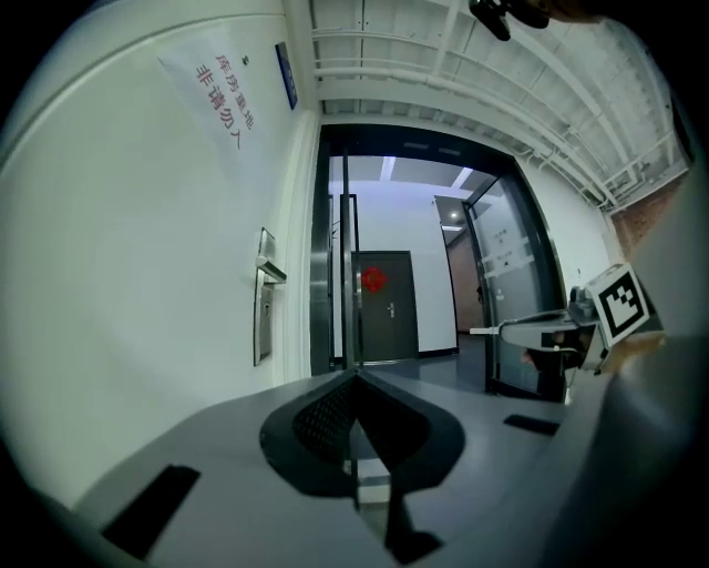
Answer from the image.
How far does the point at <230, 255> lie from the point of view of this shot?
28 cm
At what distance from the camera does the point at <398, 368> appear?
296 cm
Distance, the point at <280, 375> to the point at <317, 225>?
70 cm
Which of these is closer to the viewer: the point at <317, 225> or the point at <475, 311>?
The point at <317, 225>
How far from the camera would you say the point at <280, 375> is?
40 cm
Depth comparison between the point at <411, 337> and the point at <384, 144>: which is farther?
The point at <411, 337>
